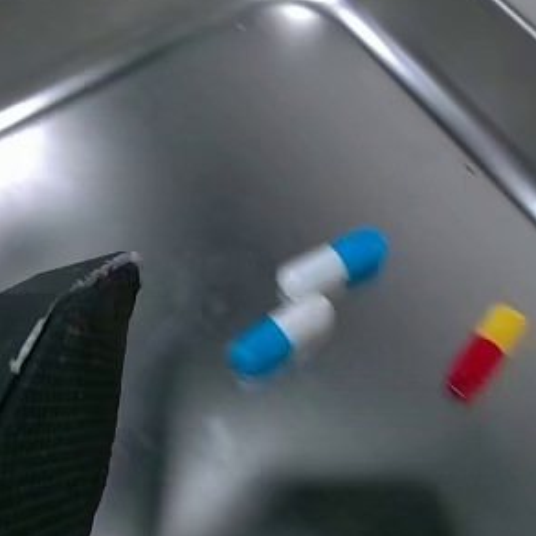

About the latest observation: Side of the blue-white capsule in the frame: right.
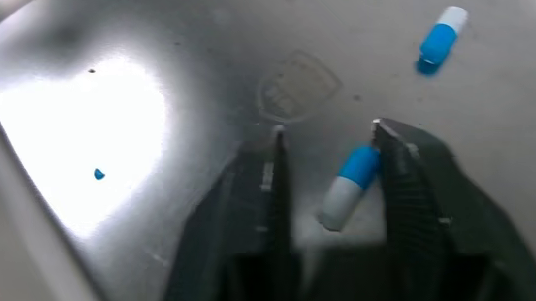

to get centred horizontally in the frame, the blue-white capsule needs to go left.
